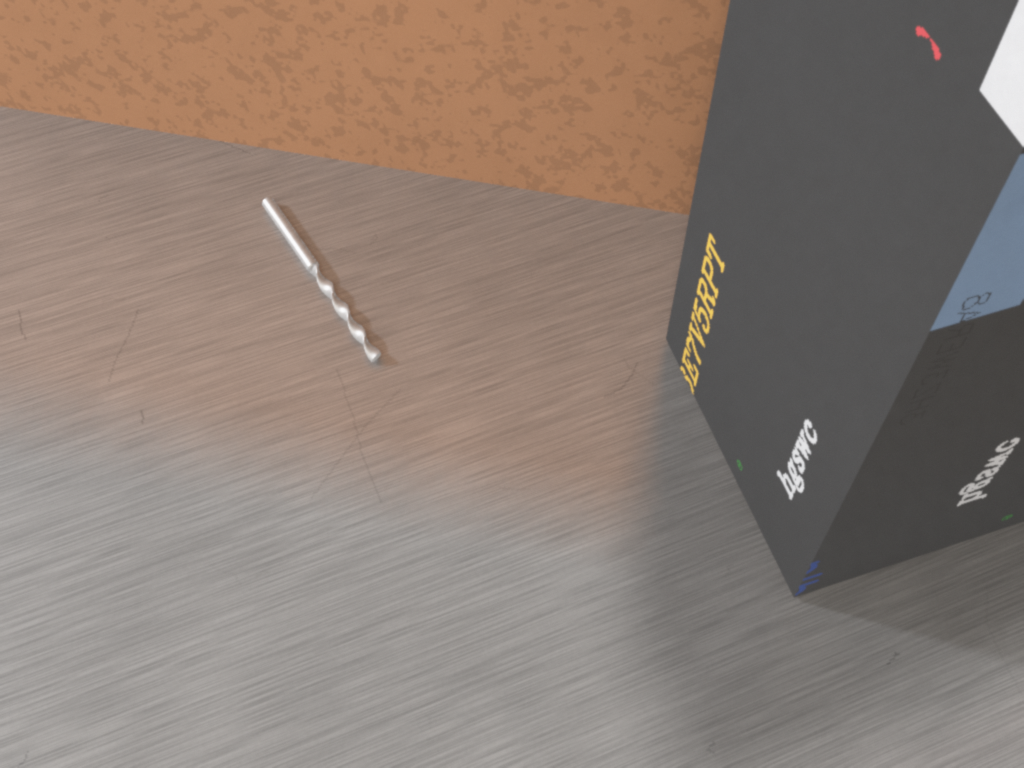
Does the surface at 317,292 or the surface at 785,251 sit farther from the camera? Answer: The surface at 317,292
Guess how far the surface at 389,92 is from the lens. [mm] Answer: 275 mm
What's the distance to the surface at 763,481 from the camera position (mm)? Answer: 233 mm
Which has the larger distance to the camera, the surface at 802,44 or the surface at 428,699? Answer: The surface at 428,699
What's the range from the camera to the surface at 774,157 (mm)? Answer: 189 mm
